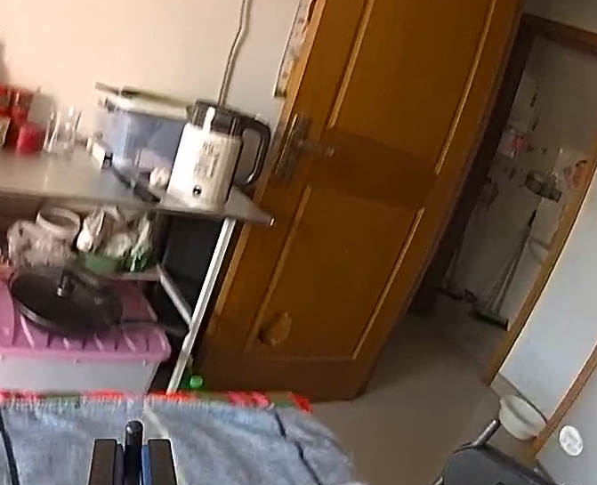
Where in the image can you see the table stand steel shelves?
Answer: (10, 172)
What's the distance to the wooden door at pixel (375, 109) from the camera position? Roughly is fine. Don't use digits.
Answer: One hundred fifty-eight centimetres
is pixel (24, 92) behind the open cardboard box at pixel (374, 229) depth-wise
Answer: No open cardboard box in this image
